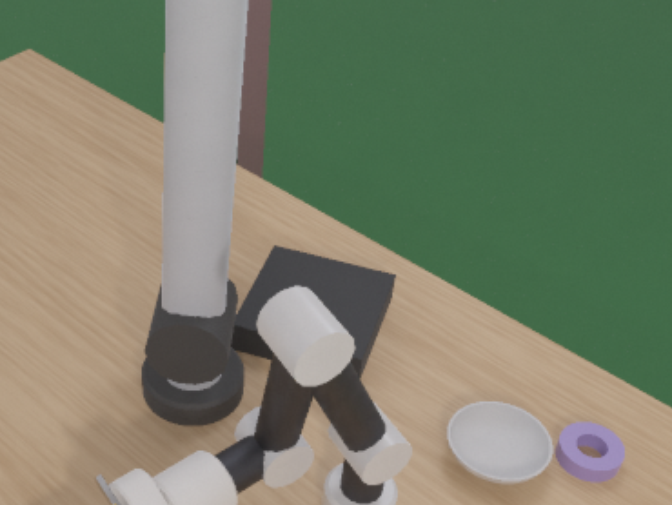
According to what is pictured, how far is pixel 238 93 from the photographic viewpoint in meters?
0.867

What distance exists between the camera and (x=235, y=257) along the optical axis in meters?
1.302

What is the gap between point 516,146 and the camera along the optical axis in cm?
278.7

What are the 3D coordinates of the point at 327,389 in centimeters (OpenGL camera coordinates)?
(-0.7, -11.2, -82.5)

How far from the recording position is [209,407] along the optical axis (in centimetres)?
105.7

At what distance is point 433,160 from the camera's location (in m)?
2.705

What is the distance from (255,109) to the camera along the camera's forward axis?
2.204 meters

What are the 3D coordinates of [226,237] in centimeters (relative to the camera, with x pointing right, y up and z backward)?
(-10.5, 1.5, -95.6)

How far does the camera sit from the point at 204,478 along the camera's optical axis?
878 millimetres

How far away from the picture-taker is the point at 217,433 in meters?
1.070

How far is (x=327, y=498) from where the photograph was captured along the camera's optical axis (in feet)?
3.218
